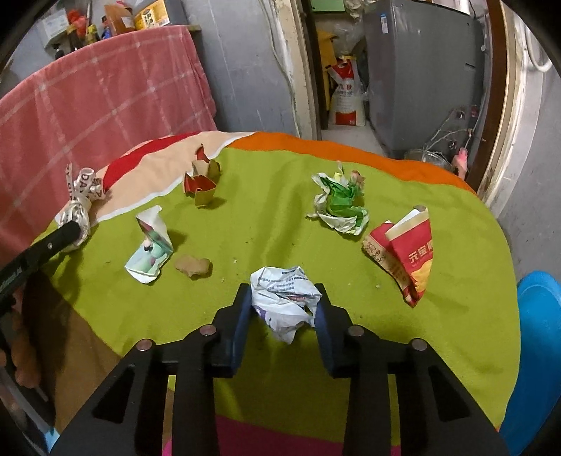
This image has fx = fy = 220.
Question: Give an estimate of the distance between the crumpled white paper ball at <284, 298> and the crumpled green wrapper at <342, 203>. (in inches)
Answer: 2.8

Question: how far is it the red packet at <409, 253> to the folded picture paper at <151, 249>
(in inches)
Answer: 7.0

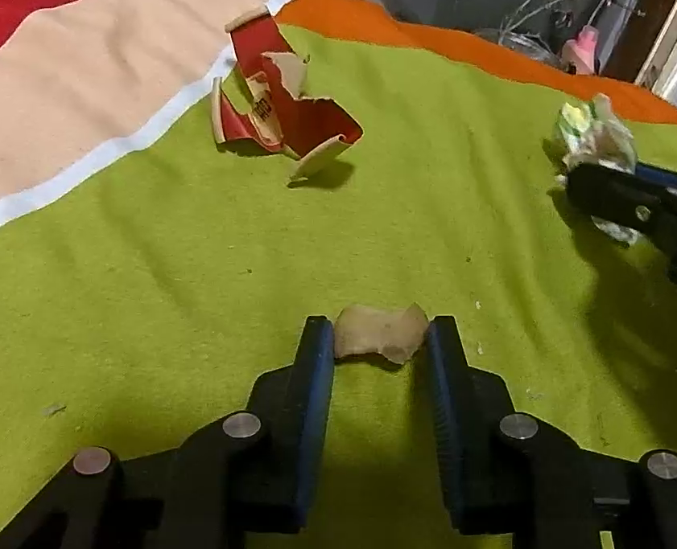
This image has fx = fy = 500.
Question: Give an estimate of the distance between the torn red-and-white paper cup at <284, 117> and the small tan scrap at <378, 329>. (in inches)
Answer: 2.9

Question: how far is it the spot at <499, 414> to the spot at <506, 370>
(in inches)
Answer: 2.0

